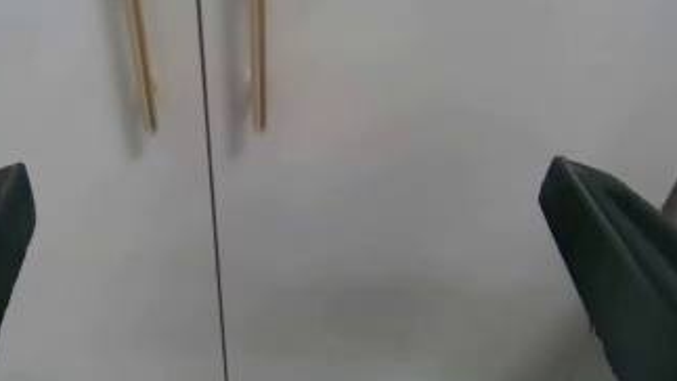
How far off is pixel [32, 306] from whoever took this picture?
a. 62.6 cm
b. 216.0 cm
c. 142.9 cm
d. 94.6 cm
a.

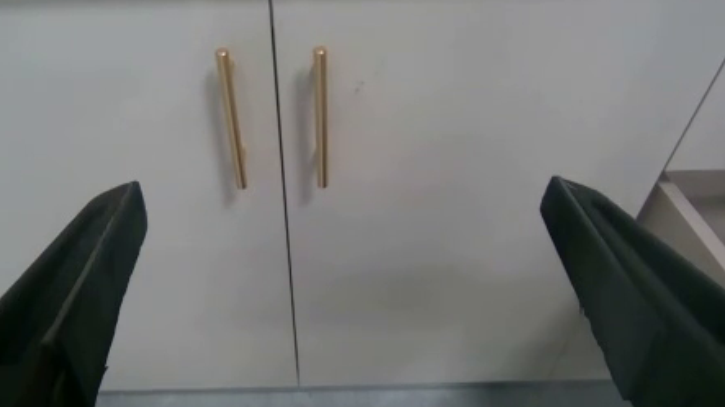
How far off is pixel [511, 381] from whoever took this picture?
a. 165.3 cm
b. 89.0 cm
b.

